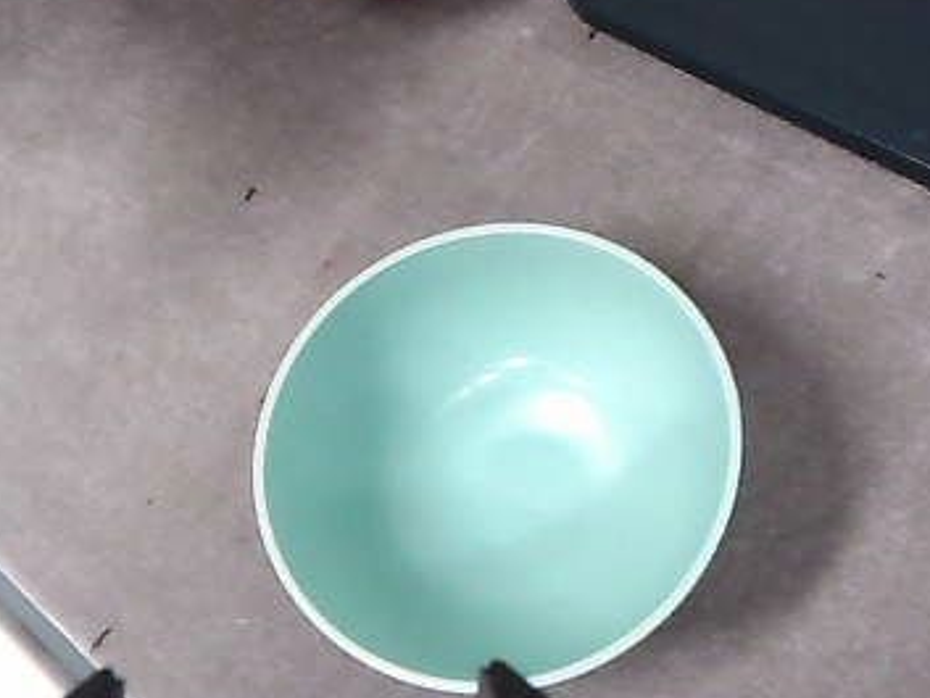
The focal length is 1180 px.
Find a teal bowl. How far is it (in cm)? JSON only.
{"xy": [499, 430], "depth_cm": 34.5}
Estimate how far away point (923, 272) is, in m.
0.315
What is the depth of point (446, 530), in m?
0.341
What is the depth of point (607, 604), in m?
0.305
